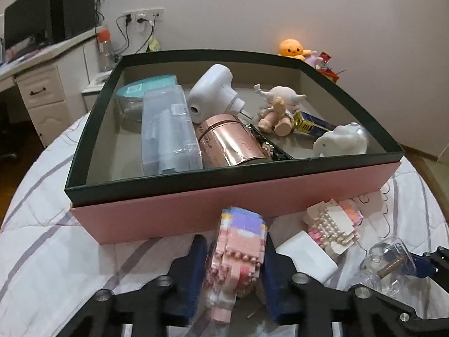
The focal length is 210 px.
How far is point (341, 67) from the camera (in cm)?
113.9
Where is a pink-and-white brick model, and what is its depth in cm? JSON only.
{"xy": [235, 262], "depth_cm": 9.2}
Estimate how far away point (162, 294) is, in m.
0.07
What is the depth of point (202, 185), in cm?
10.8
